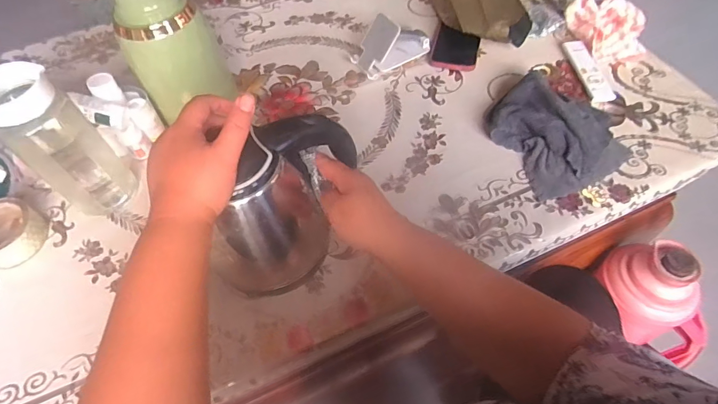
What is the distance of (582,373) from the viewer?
0.34 metres

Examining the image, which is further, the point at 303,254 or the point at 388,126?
the point at 388,126

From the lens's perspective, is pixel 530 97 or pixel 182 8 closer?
pixel 182 8

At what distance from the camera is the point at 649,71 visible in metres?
0.72

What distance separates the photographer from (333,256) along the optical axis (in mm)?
535

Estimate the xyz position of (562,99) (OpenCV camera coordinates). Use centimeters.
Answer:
(30.6, -15.3, 62.1)

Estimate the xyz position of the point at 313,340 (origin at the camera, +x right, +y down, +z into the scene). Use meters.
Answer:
(-0.053, 0.161, 0.481)

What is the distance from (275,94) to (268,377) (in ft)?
1.51

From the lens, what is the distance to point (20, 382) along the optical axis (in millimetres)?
472

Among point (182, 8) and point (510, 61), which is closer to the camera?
point (182, 8)

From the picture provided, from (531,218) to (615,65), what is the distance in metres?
0.37

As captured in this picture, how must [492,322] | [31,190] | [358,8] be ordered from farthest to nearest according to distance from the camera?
1. [358,8]
2. [31,190]
3. [492,322]

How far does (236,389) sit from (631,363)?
1.282 ft

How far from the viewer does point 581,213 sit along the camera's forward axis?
0.56m

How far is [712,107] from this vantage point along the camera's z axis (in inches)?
25.54

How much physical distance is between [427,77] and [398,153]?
17.6cm

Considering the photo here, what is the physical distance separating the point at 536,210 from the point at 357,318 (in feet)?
0.92

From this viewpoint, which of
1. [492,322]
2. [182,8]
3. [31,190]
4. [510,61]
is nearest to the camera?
[492,322]

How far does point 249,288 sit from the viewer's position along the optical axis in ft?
1.67

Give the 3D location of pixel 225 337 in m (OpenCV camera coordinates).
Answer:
(-0.157, 0.161, 0.488)

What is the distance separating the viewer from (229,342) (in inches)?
19.07

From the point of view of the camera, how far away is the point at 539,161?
59.7 cm

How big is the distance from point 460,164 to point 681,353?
537 mm
